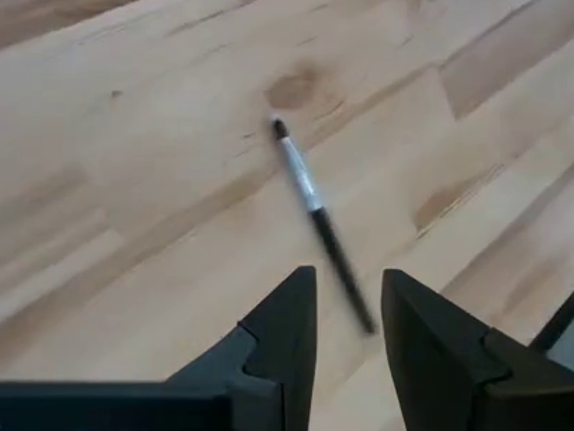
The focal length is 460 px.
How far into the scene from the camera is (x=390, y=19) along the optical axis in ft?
0.856

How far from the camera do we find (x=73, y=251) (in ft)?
0.635

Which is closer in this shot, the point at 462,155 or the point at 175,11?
the point at 175,11

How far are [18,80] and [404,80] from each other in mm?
197

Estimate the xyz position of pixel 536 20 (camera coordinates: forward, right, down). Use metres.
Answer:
(0.323, 0.185, -0.144)

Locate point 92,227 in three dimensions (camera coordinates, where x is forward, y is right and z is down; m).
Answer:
(0.196, -0.081, 0.005)

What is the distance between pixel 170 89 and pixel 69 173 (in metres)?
0.056

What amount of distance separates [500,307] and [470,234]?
0.065 meters

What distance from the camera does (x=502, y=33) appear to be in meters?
0.307

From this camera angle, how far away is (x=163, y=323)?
0.212 metres

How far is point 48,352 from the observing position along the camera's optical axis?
7.54 inches

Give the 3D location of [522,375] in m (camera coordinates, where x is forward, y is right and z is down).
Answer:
(0.058, 0.031, 0.021)

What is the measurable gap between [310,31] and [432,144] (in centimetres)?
10.5

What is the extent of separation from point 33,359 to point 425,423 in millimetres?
170

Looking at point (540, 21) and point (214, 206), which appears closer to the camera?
point (214, 206)

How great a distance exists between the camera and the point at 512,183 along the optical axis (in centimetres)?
32.0

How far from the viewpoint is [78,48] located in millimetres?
190

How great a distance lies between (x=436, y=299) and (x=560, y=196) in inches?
12.80

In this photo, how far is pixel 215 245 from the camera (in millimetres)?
221

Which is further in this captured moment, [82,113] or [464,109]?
[464,109]

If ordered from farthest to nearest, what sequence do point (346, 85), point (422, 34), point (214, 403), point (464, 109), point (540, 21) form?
1. point (540, 21)
2. point (464, 109)
3. point (422, 34)
4. point (346, 85)
5. point (214, 403)

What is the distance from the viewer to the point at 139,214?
0.205 metres

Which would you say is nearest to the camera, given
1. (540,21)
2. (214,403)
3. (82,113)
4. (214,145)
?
(214,403)
